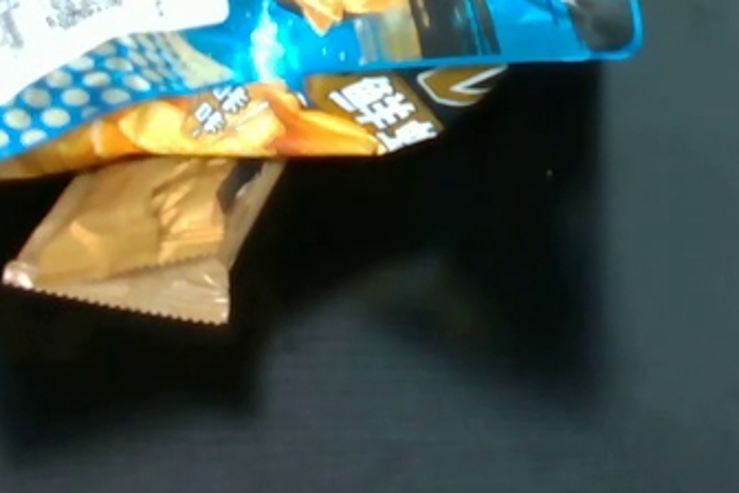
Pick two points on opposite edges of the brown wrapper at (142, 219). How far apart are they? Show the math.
Real size ≈ 4.5 cm
Opposite edges: (127, 308), (154, 159)
Size in the image = √((154 − 127)² + (308 − 159)²) = 151 px
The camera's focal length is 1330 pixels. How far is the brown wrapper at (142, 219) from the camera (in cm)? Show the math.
Distance from the camera = focal length × real size ÷ size in the image = 1330 × 4.5 ÷ 151 = 39.6 cm
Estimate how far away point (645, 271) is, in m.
0.395
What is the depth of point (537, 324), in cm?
37.9
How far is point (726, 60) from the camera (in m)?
0.463
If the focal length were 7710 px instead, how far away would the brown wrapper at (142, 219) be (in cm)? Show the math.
Distance from the camera = focal length × real size ÷ size in the image = 7710 × 4.5 ÷ 151 = 229.8 cm
